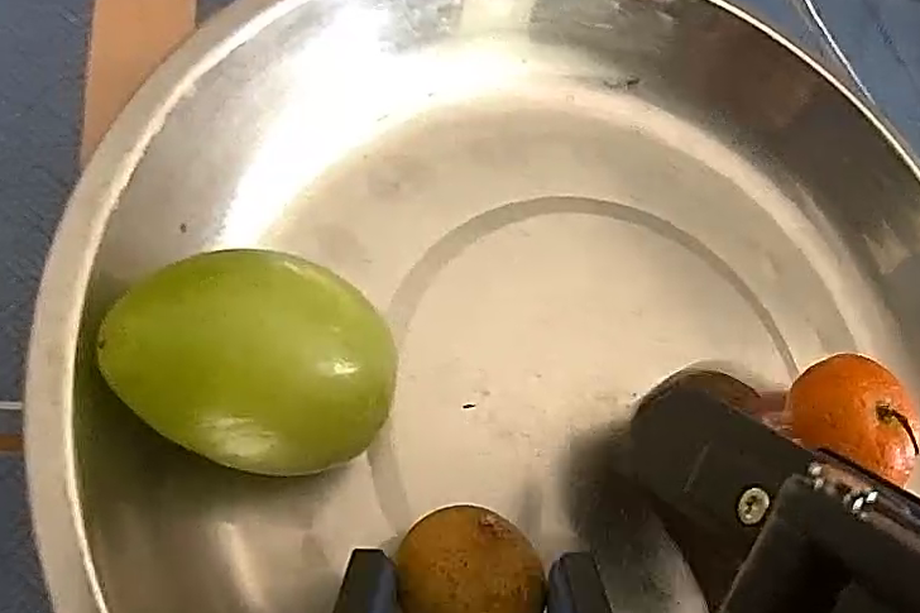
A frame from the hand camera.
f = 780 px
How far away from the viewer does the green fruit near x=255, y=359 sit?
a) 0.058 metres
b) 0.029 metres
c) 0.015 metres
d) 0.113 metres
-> d
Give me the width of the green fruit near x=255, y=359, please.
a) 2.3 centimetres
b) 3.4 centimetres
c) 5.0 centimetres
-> b
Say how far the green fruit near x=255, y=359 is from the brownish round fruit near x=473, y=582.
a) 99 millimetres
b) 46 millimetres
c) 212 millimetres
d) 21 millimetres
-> b
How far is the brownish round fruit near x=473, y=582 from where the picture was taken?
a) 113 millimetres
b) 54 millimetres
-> a
